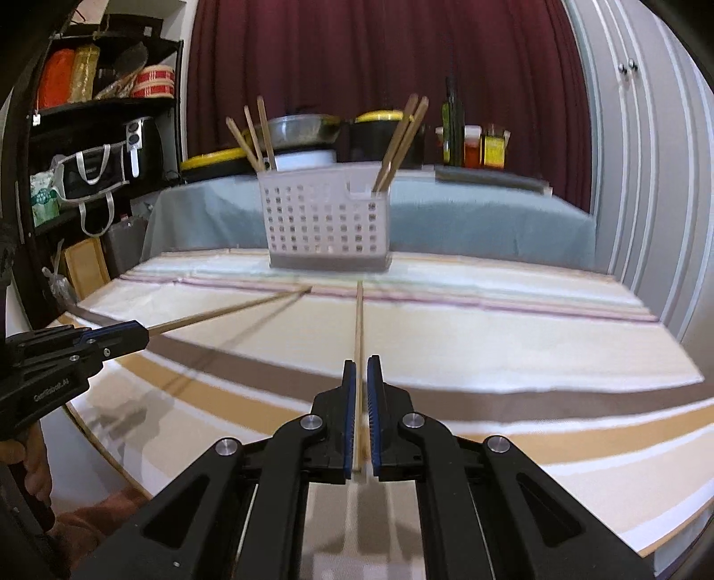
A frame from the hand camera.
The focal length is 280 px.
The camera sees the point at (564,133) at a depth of 59.9 centimetres.
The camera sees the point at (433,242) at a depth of 54.6 centimetres.
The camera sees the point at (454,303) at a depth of 28.9 centimetres.
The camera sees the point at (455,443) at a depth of 6.9 centimetres.
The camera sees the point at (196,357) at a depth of 21.8 centimetres.
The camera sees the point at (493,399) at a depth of 16.6 centimetres.
